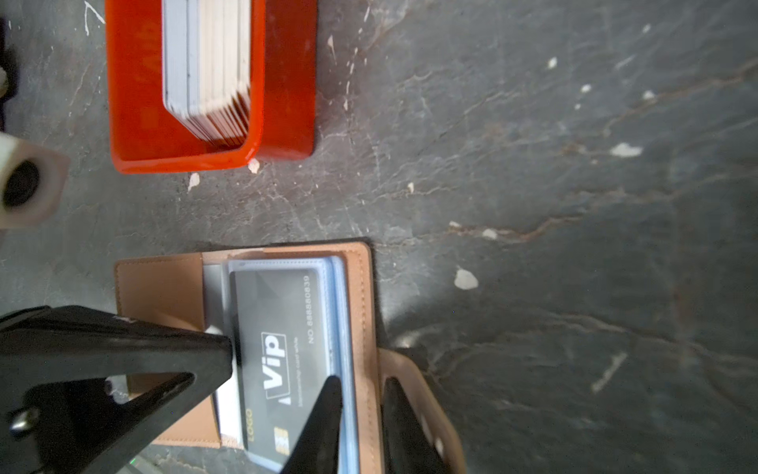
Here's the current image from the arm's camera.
To reach the black VIP credit card, which way would the orange tray near 154,145 need to slide across the image, right or left? Answer: right
In the wrist camera image, which vertical direction is the black VIP credit card from the orange tray near 154,145? Reply with down or up. Answer: down
Does a 10 cm forward stroke of the gripper leave the fingertips short of the orange tray near 154,145? (Y/N) Answer: N
